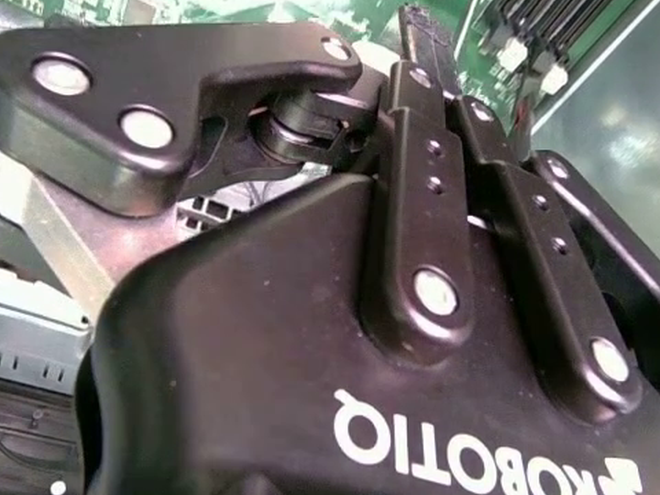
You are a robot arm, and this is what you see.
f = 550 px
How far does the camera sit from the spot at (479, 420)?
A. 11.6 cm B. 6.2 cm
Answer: B
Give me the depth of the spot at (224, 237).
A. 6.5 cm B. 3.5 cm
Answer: A
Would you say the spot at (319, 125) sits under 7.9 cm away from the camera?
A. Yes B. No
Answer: B
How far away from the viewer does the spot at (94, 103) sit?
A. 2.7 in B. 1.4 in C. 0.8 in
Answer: A
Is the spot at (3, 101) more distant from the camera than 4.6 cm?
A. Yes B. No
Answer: A
